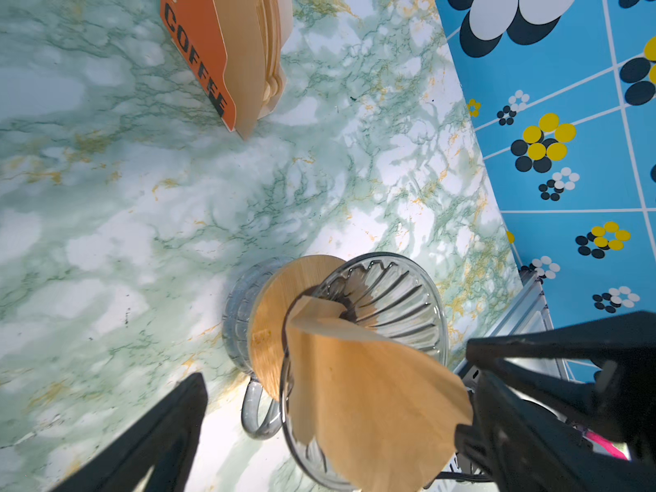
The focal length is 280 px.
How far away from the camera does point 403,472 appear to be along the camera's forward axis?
0.121m

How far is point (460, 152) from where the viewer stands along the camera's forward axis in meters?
0.450

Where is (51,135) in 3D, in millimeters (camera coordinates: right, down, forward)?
(-213, -80, 217)

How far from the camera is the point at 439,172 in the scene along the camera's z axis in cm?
42.3

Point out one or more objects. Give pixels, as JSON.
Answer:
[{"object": "clear glass jug", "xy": [234, 313]}]

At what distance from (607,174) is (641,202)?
56mm

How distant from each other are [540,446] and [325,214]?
277 millimetres

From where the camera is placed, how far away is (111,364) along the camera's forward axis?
0.768ft

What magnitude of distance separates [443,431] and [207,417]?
0.227 metres

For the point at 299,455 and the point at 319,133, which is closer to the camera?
the point at 299,455

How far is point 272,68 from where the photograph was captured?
0.831ft

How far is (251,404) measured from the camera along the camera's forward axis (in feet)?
0.874

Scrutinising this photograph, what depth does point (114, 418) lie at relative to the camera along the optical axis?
0.235 meters

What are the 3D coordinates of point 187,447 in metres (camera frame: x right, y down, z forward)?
(-0.043, 0.058, 0.092)

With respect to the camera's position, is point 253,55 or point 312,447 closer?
point 312,447

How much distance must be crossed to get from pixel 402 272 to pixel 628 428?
0.403 feet

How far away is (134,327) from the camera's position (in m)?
0.241

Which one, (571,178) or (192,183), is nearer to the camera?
(192,183)
